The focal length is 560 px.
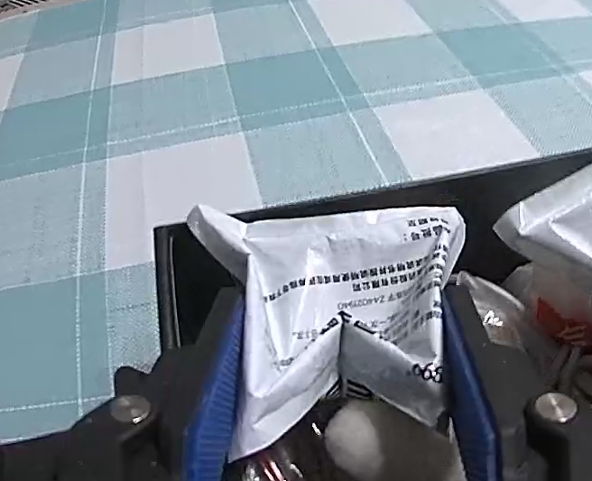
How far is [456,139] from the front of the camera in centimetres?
28.1

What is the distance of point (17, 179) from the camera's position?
0.908 ft

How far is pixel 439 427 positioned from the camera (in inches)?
4.43

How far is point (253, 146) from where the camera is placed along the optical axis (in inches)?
11.23

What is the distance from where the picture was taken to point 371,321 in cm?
12.6

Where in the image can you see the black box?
(178, 282)

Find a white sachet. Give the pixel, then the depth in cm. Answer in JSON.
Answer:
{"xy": [340, 300], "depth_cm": 12.7}

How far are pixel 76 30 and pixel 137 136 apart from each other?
162mm

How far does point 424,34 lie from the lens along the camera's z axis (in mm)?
356

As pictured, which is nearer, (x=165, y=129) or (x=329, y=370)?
(x=329, y=370)

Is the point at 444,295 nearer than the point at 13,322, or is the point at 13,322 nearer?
the point at 444,295

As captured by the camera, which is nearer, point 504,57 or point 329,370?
point 329,370

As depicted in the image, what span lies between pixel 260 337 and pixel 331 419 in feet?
0.096

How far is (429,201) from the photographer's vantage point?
157mm

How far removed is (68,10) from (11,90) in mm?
121

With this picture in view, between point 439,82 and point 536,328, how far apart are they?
0.204 m

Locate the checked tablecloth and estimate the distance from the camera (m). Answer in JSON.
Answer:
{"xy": [259, 66], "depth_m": 0.337}

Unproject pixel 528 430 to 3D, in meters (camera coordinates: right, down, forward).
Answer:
(0.034, 0.030, 0.076)

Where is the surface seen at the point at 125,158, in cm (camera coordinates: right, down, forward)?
(-9.1, -4.2, 28.4)

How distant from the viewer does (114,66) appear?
0.347 m
